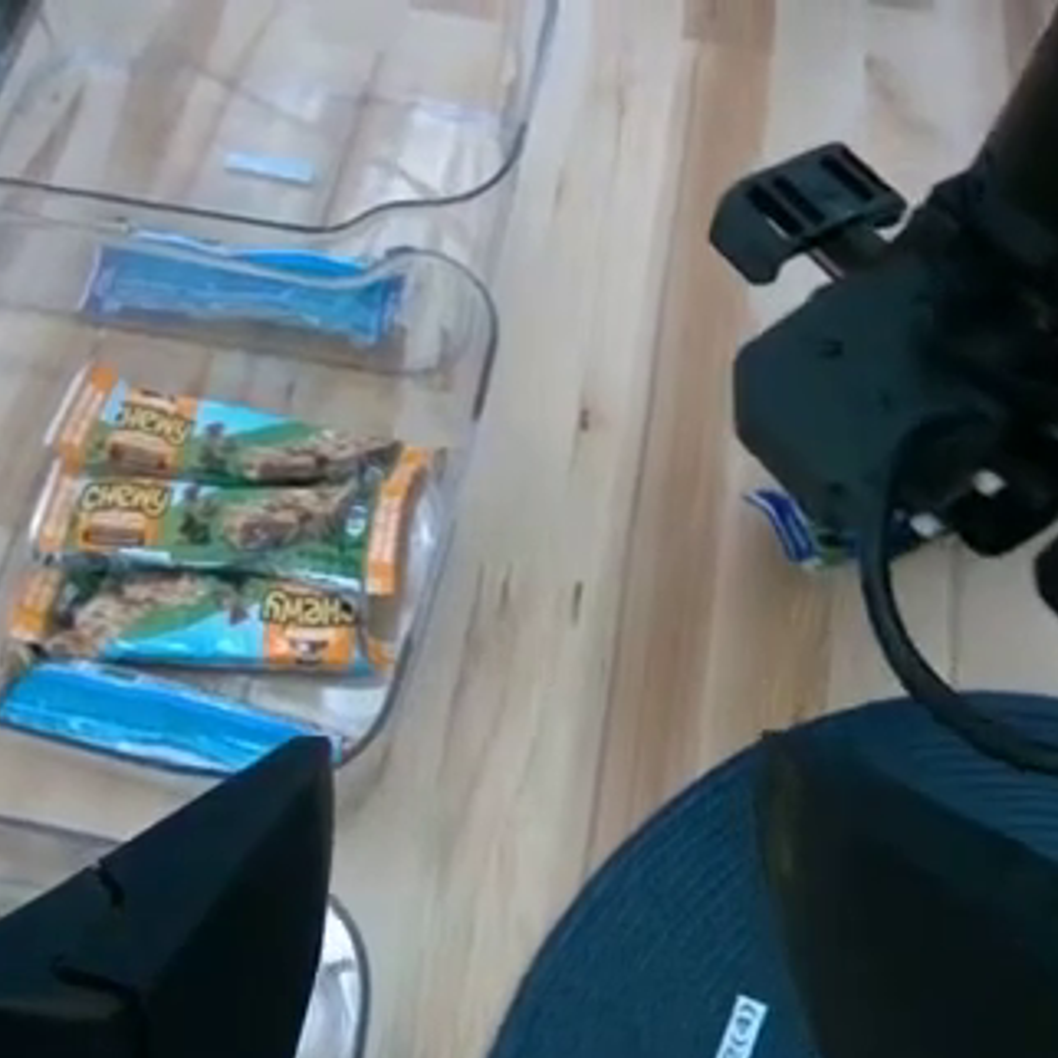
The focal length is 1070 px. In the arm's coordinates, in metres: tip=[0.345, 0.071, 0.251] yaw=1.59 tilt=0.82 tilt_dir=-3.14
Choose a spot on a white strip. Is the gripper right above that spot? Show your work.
White strip: pixel (744, 1030)
Going straight down, the gripper lands at: (473, 1029)
Offset right in the picture ~ 0.086 m
Offset up in the picture ~ -0.001 m
Picture right, in the arm's axes = (cos(yaw), sin(yaw)) = (cos(1.59), sin(1.59)) = (-0.019, 1.000)
Picture up, in the arm's axes = (-sin(yaw), cos(yaw)) = (-1.000, -0.019)
Move = offset right * picture right + offset up * picture up = 0.086 * (-0.019, 1.000) + (-0.001) * (-1.000, -0.019) = (-0.001, 0.086) m
New position = tip + move = (0.345, 0.071) + (-0.001, 0.086) = (0.344, 0.157) m
Length of the move = sqrt((-0.001)**2 + 0.086**2) = 0.086 m
Lined up (within 0.02 m)? 0.086 >= 0.02, so no
